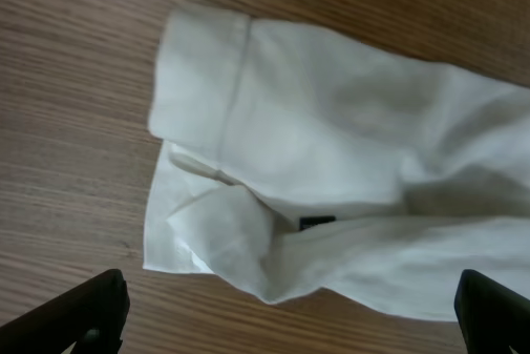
Say the depth of the fabric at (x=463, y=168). Answer: Approx. 170 mm.
Does the hand's line of travel pass the fabric at a distance of 40 mm or less? (Y/N) Answer: N.
